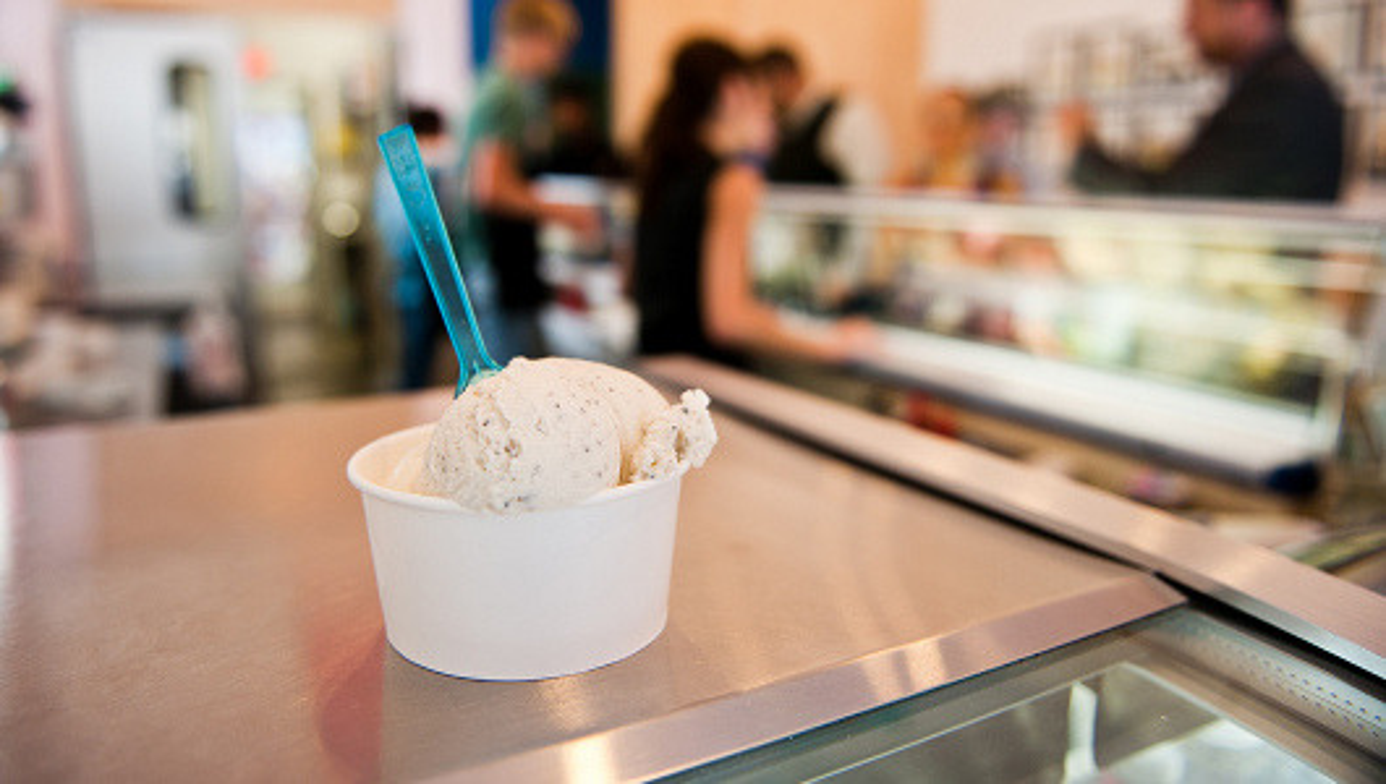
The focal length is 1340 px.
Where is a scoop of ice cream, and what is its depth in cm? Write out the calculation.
Location: (555, 437)
Opposite edges: (401, 461), (709, 416)
Apparent span = √((709 − 401)² + (461 − 416)²) = 311 px
Physical span ≈ 8.2 cm
Depth = focal length × physical span / apparent span = 1340 × 8.2 / 311 = 35.3 cm
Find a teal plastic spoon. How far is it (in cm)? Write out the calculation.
Location: (438, 254)
Opposite edges: (396, 129), (479, 377)
Apparent span = √((479 − 396)² + (377 − 129)²) = 262 px
Physical span ≈ 7.8 cm
Depth = focal length × physical span / apparent span = 1340 × 7.8 / 262 = 39.9 cm
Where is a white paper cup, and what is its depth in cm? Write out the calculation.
Location: (516, 573)
Opposite edges: (372, 557), (668, 591)
Apparent span = √((668 − 372)² + (591 − 557)²) = 298 px
Physical span ≈ 8.1 cm
Depth = focal length × physical span / apparent span = 1340 × 8.1 / 298 = 36.4 cm
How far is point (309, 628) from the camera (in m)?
0.400
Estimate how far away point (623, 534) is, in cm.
36.5
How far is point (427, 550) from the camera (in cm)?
35.9
